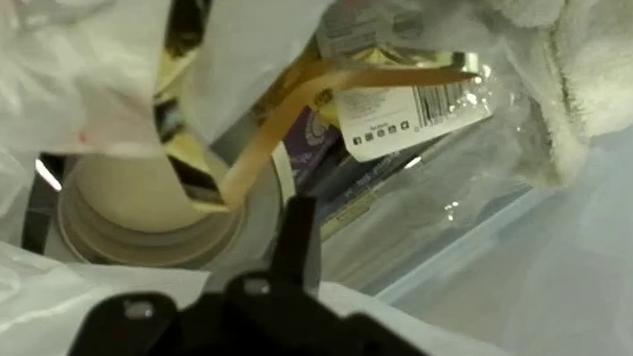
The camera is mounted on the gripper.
Comparing the surface at <4, 127> and the fluffy white cloth at pixel <606, 50>, the more distant object is the fluffy white cloth at pixel <606, 50>.
Looking through the camera, the surface at <601, 57> is about 24 centimeters away.
By my estimate, the round cream roll at pixel <152, 236> is 25 centimeters from the camera.
